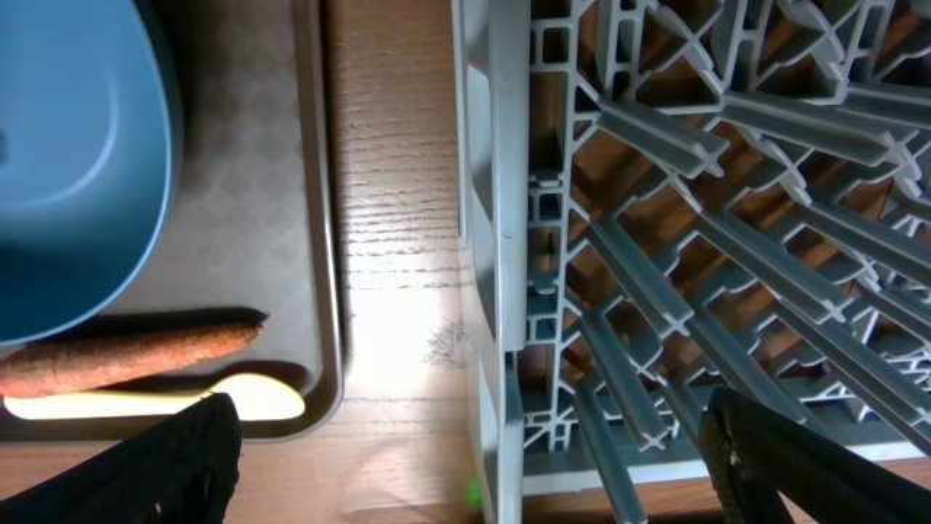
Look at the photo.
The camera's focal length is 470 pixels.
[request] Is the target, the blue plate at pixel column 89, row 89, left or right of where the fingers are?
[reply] Left.
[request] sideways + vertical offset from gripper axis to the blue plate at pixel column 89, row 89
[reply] Left: 15.1 centimetres, up: 5.5 centimetres.
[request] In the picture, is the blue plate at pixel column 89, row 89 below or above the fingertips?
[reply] Above.
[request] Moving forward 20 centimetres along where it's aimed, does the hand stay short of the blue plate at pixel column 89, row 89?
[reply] No.
